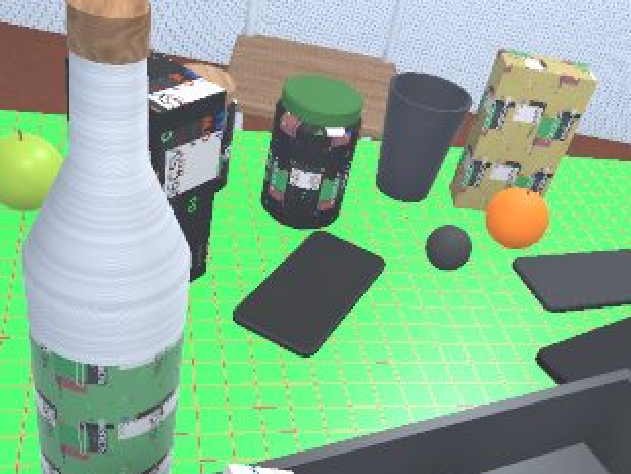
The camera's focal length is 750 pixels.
What depth does the camera see the jar at (x=311, y=152) at? (Unit: inches) No need to be exact. Leave out the unit.
Answer:
26
how far is it the cup at (x=417, y=133) to the phone at (x=591, y=280)
(Unit: inches) No need to be exact. Leave out the unit.
Answer:
9
the depth at the surface at (x=231, y=264)? (Unit: inches) No need to be exact. Leave out the unit.
Answer:
26
Which object has the greater depth, the cup at (x=417, y=133) or the surface at (x=201, y=170)?
Answer:
cup at (x=417, y=133)
In this picture, how far from the camera is the phone at (x=591, y=280)? (Unit: inches) No need to be exact. Leave out the unit.
Answer:
29
